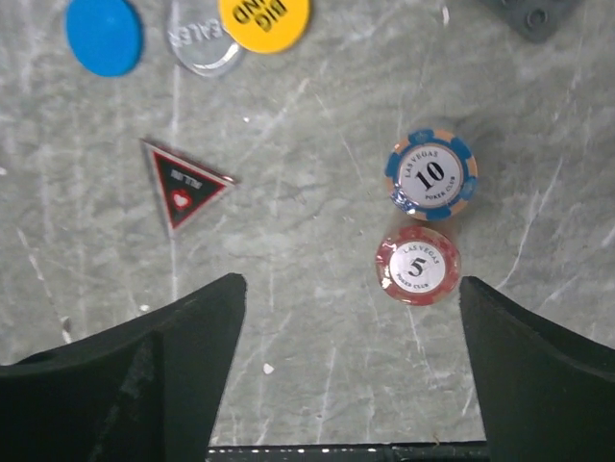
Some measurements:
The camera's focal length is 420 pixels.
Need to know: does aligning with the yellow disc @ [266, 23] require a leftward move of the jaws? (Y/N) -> Y
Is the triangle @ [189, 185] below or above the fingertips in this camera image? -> above
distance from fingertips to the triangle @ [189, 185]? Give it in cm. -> about 17.6 centimeters
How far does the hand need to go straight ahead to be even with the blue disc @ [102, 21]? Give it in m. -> about 0.176 meters
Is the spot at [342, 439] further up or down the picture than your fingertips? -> down
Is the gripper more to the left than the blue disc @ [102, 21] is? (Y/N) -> N
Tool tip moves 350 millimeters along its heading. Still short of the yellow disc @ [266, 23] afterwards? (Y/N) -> N
